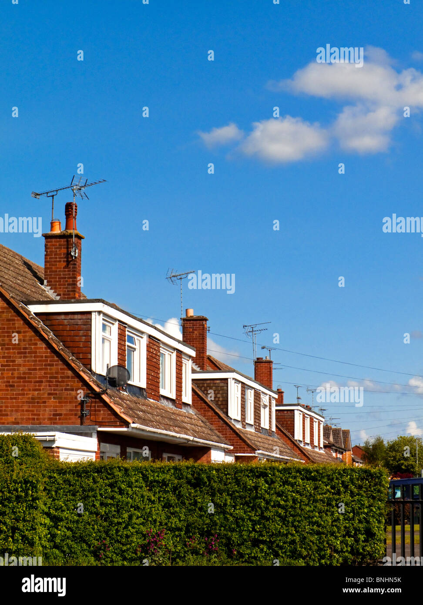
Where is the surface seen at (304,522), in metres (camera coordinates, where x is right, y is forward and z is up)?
(1.93, 15.27, -4.57)

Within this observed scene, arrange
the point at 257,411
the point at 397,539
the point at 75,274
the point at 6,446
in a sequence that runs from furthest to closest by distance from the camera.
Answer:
the point at 257,411 > the point at 397,539 > the point at 75,274 > the point at 6,446

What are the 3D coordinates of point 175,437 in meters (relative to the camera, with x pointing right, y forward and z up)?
(-1.05, 21.31, -3.92)

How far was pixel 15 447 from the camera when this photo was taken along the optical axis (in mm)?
13945

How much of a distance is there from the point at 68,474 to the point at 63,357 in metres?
4.41

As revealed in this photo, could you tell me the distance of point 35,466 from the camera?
14266mm

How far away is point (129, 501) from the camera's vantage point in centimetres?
1505

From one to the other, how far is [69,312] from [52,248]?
10.3 feet

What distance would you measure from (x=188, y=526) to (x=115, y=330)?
719 centimetres

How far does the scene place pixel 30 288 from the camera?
2164 cm

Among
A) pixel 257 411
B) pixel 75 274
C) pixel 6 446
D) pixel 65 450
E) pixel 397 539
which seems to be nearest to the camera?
pixel 6 446

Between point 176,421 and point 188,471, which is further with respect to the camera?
point 176,421

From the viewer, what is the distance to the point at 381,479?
50.9 feet

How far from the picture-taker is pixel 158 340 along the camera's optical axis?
24.3 metres

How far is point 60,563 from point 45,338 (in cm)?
631

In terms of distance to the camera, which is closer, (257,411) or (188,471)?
(188,471)

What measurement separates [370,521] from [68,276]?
11.7m

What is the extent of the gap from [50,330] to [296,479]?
8186 millimetres

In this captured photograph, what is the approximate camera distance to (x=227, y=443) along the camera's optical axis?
91.0 ft

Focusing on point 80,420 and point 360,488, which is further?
point 80,420

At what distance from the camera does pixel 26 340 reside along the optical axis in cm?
1909

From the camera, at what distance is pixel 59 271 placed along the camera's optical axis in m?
22.4

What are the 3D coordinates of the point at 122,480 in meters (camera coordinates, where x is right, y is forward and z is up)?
(-1.83, 15.20, -3.67)
